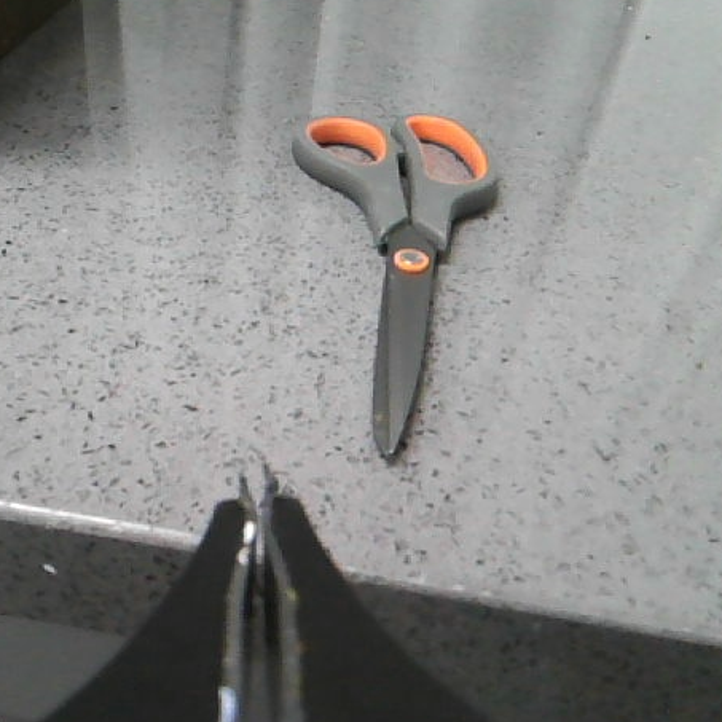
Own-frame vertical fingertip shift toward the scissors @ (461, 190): up
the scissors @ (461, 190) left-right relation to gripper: right
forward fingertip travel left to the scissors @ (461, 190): 18.7 cm
